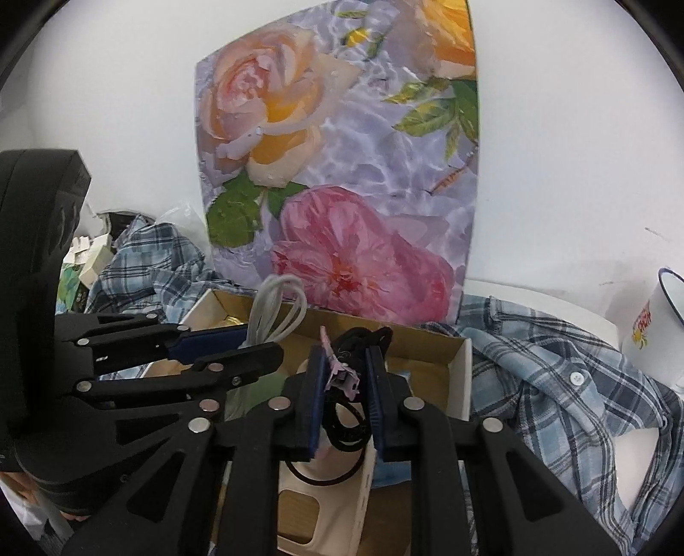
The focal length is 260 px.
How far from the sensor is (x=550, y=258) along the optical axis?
214 mm

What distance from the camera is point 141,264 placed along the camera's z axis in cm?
30.4

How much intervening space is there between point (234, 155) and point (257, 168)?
36mm

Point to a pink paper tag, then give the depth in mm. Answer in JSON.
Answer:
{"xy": [342, 376], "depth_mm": 111}

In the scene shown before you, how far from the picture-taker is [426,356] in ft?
0.618

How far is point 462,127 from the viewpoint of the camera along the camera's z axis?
13.8cm

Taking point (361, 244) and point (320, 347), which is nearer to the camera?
point (320, 347)

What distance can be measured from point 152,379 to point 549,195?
0.311 metres

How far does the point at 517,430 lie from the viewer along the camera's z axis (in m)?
0.120

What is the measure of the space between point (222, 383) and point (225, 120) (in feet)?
0.823

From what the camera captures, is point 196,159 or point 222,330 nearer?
point 222,330

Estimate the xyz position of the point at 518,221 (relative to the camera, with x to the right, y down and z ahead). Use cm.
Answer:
(17.4, -6.2, 20.9)

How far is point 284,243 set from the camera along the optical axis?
248 millimetres

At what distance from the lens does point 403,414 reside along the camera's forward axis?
0.243 feet

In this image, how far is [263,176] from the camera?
0.225 metres

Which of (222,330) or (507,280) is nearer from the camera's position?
(222,330)

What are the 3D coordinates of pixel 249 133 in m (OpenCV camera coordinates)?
(-0.086, -0.144, 0.210)

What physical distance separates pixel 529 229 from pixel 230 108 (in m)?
0.324
